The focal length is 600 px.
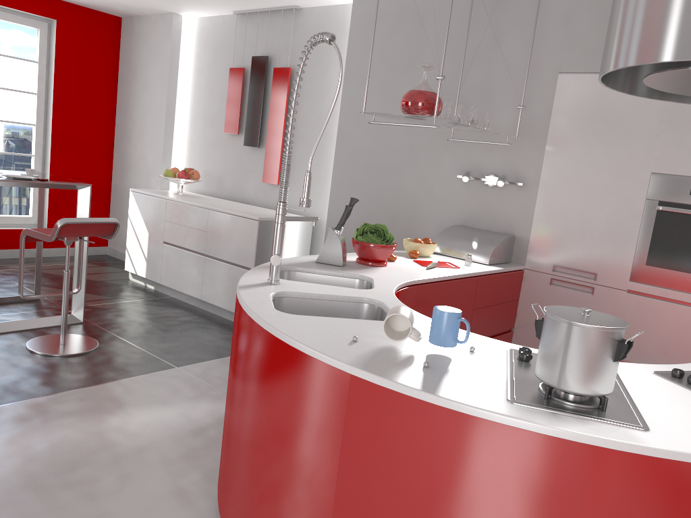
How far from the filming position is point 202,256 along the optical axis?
16.3ft

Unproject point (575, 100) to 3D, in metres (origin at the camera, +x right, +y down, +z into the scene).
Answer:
(1.32, -0.91, 3.43)

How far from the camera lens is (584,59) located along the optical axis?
134 inches

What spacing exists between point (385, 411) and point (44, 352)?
294cm

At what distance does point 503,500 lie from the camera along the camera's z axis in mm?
1296

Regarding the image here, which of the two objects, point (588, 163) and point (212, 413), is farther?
point (588, 163)

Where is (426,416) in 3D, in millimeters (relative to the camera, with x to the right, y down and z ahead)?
(182, 357, 1354)

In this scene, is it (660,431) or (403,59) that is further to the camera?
(403,59)

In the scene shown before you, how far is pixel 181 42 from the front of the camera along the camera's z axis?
613 centimetres

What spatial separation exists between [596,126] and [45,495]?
322cm

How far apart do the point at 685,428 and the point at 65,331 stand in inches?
139

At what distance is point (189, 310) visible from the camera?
4.98 metres

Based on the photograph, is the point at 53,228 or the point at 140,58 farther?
the point at 140,58

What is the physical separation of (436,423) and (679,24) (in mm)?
976

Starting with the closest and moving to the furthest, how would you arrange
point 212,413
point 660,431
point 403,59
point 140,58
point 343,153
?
point 660,431, point 212,413, point 403,59, point 343,153, point 140,58

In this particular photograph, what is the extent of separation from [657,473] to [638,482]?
0.14 feet

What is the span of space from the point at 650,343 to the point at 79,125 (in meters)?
5.73

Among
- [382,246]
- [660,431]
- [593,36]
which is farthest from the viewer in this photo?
[593,36]

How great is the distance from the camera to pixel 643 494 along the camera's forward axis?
1.22 m

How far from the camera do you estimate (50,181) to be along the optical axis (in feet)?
13.0

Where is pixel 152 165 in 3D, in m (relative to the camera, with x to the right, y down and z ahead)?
(-2.00, -0.97, 6.20)

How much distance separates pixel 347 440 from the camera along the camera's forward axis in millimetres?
1482

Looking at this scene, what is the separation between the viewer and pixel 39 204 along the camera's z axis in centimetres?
459
